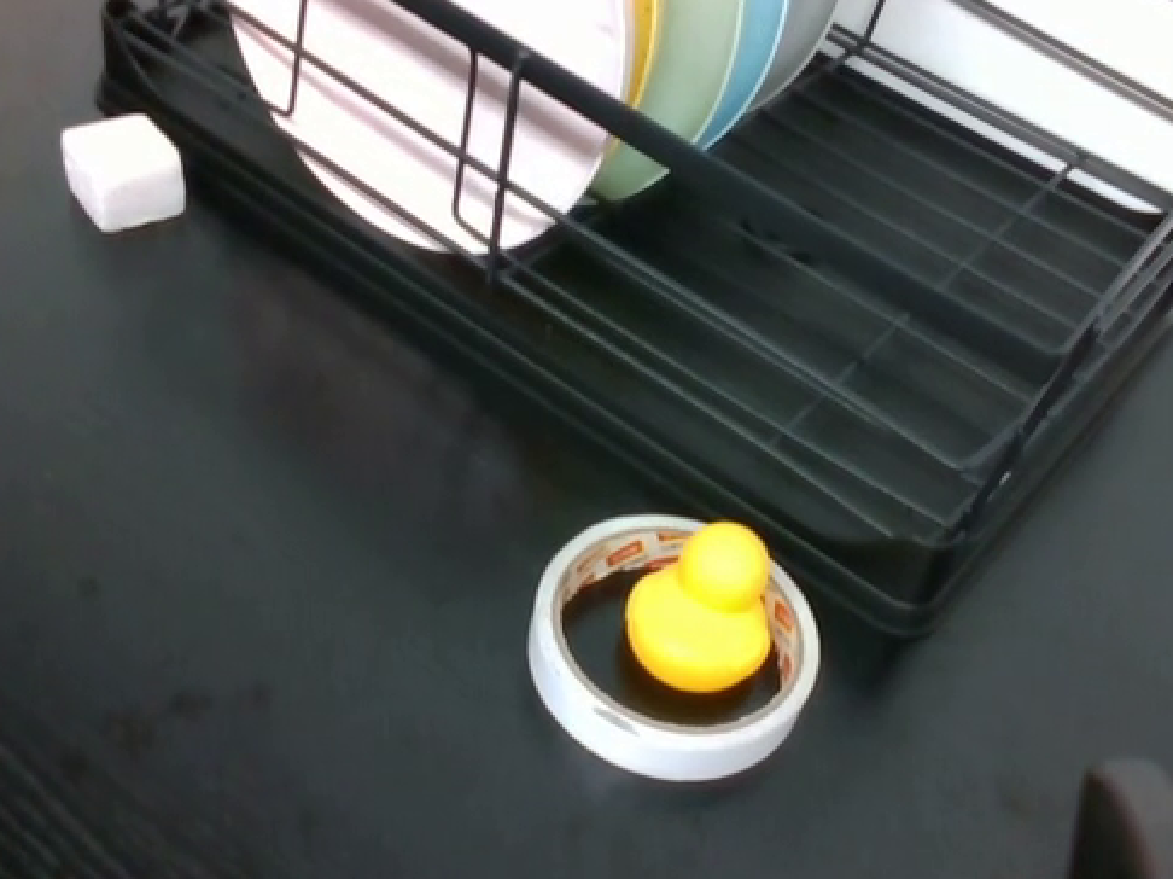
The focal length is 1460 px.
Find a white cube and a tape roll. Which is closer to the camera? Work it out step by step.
White cube: at (119, 160), depth ≈ 56.4 cm
Tape roll: at (672, 752), depth ≈ 43.5 cm
Depths: 43.5 < 56.4
Answer: tape roll
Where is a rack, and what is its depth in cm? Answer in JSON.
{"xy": [850, 336], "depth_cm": 59.5}
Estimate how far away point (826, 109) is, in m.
0.703
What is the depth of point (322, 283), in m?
0.565
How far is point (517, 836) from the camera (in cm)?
42.0
